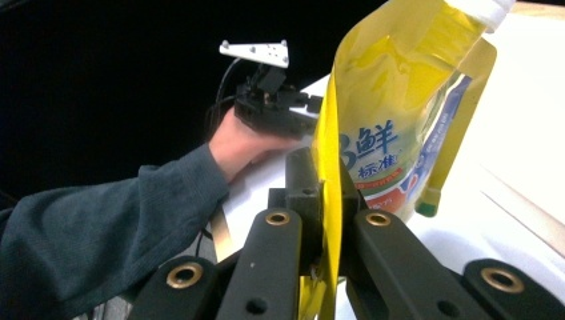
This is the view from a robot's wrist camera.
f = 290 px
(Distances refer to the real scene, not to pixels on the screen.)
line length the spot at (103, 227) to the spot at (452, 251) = 36.6 centimeters
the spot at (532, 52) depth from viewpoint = 35.9 centimeters
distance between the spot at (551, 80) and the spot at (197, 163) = 41.2 centimeters
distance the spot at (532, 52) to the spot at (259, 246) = 46.0 centimeters
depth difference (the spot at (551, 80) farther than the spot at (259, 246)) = 25.6 centimeters
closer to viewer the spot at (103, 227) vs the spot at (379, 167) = the spot at (379, 167)
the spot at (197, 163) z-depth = 35.1 centimeters
